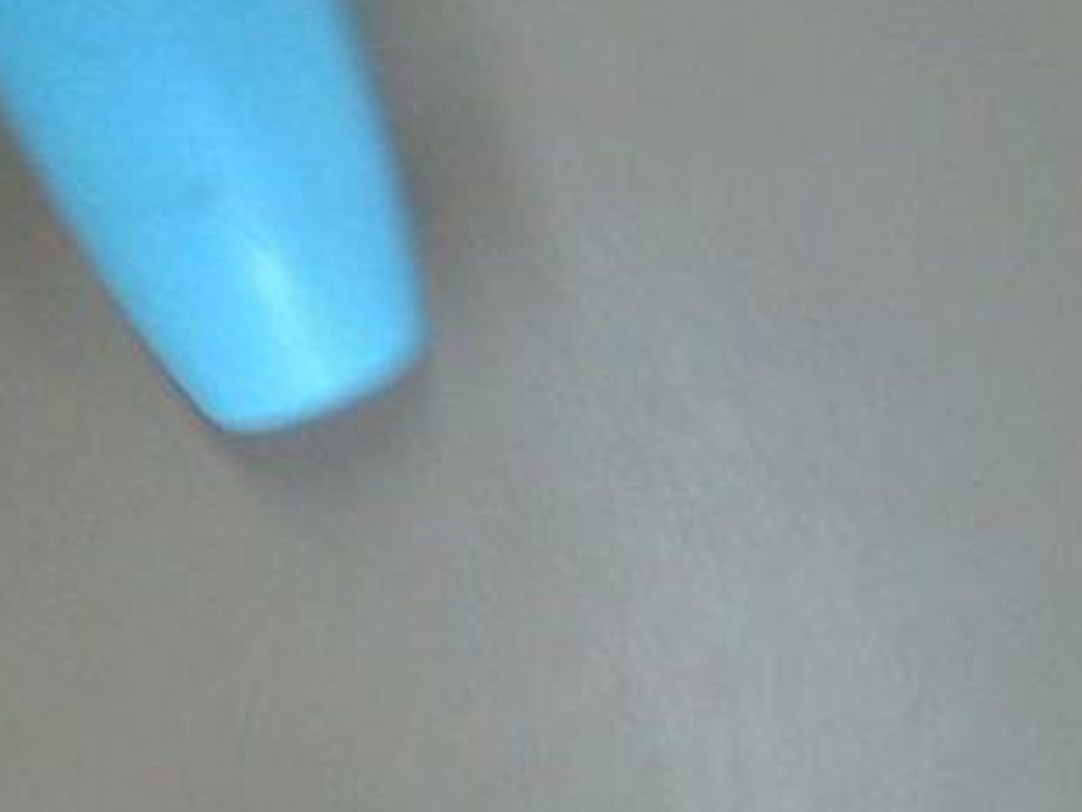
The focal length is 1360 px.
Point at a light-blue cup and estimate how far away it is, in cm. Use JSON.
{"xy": [162, 43], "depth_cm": 26.2}
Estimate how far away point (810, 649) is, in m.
0.36
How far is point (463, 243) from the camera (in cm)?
33.0
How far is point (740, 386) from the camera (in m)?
0.34
